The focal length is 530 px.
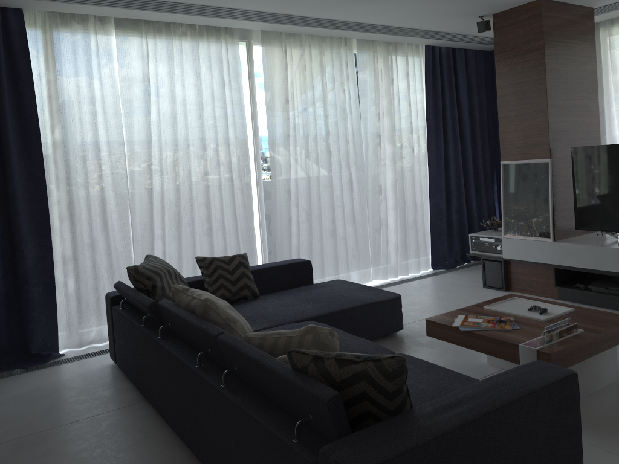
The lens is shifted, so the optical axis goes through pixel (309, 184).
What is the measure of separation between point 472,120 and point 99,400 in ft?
16.6

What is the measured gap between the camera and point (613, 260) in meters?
4.08

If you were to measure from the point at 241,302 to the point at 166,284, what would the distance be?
0.67 m

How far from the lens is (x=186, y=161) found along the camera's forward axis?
4583 millimetres

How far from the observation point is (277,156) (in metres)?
5.05

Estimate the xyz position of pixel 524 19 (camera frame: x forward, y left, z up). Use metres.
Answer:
(4.61, -1.86, 1.42)

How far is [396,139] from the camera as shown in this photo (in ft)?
19.2

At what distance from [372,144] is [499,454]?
4203 mm

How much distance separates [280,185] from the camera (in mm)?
5058

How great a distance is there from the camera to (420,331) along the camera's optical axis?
13.0 ft

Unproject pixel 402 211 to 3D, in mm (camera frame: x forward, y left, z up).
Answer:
(5850, -1017, -294)

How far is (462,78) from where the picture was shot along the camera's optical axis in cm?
633

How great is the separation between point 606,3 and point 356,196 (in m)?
2.88

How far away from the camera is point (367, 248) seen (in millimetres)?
5580

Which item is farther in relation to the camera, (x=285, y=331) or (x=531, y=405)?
(x=285, y=331)

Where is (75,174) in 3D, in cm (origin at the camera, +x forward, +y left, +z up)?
(414, 181, 7)

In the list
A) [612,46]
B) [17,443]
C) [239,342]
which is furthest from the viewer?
[612,46]

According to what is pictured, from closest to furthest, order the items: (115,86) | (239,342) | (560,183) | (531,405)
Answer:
(531,405) → (239,342) → (115,86) → (560,183)

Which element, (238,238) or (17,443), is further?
(238,238)

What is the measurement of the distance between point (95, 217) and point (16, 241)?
1.91ft

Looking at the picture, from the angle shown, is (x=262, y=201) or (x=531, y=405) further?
(x=262, y=201)

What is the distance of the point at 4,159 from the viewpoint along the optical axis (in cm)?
379

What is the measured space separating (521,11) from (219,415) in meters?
4.13
